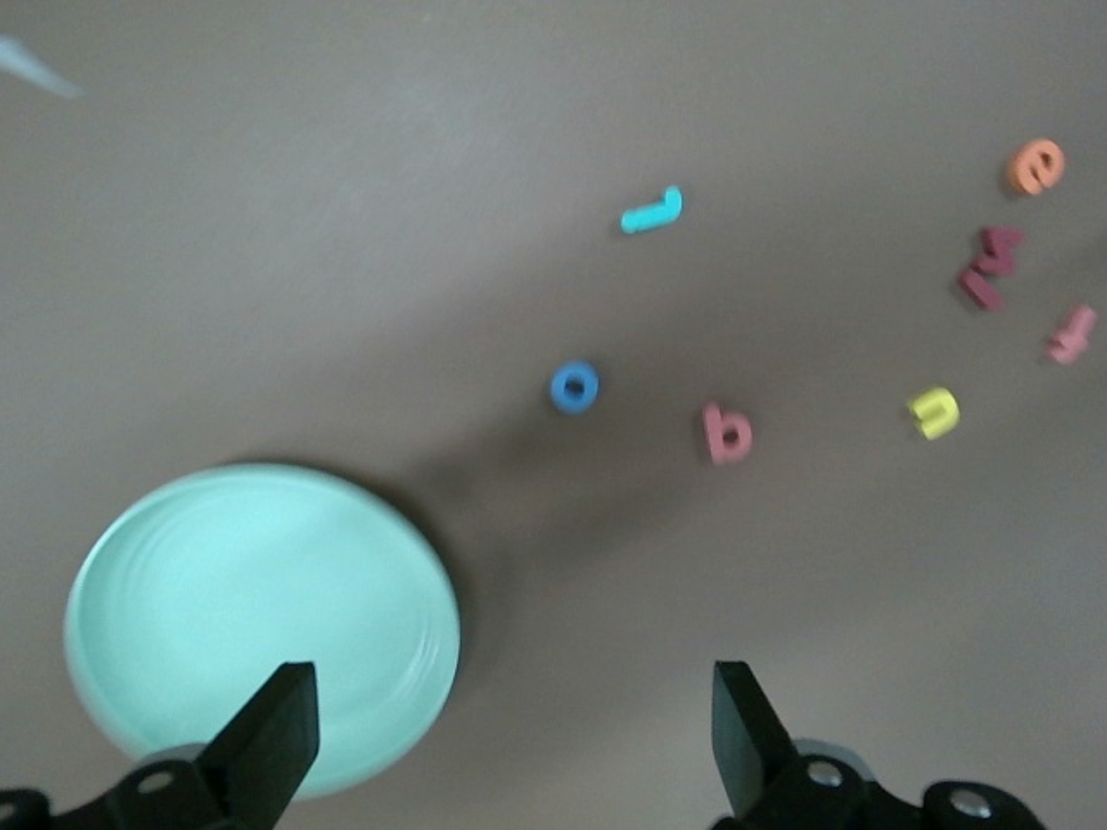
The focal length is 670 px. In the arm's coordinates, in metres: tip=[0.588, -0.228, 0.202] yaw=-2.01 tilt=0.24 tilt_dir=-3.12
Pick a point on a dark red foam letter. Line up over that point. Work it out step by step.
Dark red foam letter: at (991, 268)
Going straight down, the gripper lands at: (496, 422)
Error right in the image ≈ 0.281 m
Error up in the image ≈ 0.075 m
Image right, in the arm's axes = (cos(yaw), sin(yaw)) = (cos(-2.01), sin(-2.01)) = (-0.425, -0.905)
Image up, in the arm's axes = (-sin(yaw), cos(yaw)) = (0.905, -0.425)
Move = error right * image right + error up * image up = 0.281 * (-0.425, -0.905) + 0.075 * (0.905, -0.425) = (-0.052, -0.286) m
Goal = tip + move = (0.588, -0.228) + (-0.052, -0.286) = (0.536, -0.514) m
Length of the move = sqrt((-0.052)^2 + (-0.286)^2) = 0.291 m
Lined up already (within 0.02 m)? 0.291 >= 0.02, so no
